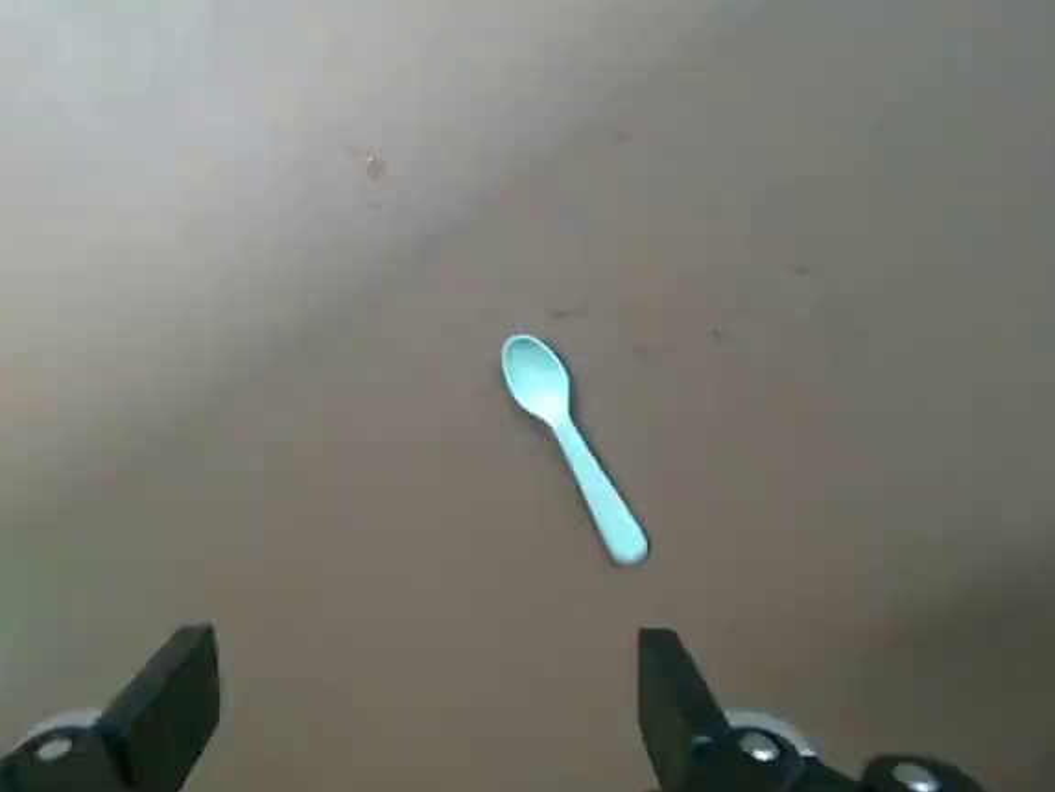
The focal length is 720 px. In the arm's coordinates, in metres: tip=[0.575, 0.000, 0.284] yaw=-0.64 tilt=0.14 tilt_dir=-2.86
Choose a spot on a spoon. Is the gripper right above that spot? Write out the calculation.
Spoon: at (533, 372)
Where the gripper would land: (498, 372)
Gap right in the image ~ 0.021 m
Gap up in the image ~ 0.002 m
Image right, in the arm's axes = (cos(yaw), sin(yaw)) = (cos(-0.64), sin(-0.64)) = (0.802, -0.597)
Image up, in the arm's axes = (-sin(yaw), cos(yaw)) = (0.597, 0.802)
Move = gap right * image right + gap up * image up = 0.021 * (0.802, -0.597) + 0.002 * (0.597, 0.802) = (0.018, -0.011) m
Goal = tip + move = (0.575, 0.000) + (0.018, -0.011) = (0.593, -0.011) m
Distance to move = sqrt(0.018**2 + (-0.011)**2) = 0.021 m
Lined up (within 0.02 m)? 0.021 >= 0.02, so no
